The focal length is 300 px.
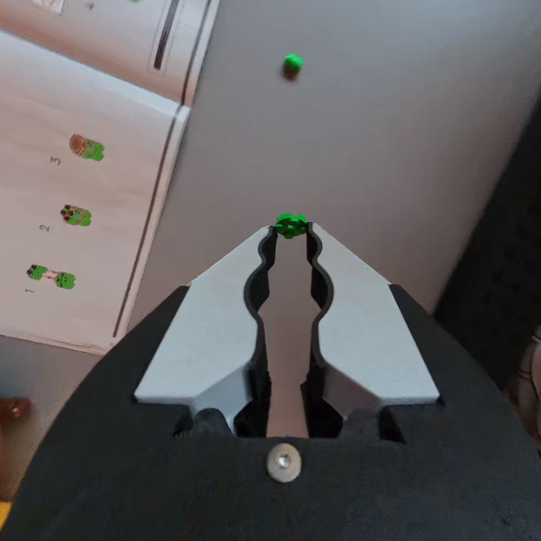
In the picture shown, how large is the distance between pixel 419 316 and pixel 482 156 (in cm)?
23.3

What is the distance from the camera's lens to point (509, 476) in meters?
0.050

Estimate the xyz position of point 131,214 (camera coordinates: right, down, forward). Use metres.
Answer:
(-0.097, -0.041, 0.217)

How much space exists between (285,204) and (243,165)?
0.042 meters

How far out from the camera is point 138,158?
20.4cm

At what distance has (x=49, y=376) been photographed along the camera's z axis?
245 millimetres

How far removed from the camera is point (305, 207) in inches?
9.06

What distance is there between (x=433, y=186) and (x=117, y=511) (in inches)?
10.55

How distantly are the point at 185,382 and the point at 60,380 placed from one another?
23.3 cm

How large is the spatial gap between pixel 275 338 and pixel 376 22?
0.253m

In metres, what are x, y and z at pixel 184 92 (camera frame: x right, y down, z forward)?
(-0.056, -0.121, 0.199)

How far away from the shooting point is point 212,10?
190 mm

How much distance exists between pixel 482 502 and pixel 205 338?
0.206 ft

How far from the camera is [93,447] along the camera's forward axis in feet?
0.200

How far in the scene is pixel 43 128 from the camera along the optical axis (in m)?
0.194

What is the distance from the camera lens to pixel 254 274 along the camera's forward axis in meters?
0.101

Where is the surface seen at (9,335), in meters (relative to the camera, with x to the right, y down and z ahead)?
(-0.186, 0.045, 0.233)

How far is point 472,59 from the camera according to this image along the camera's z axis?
0.212 metres
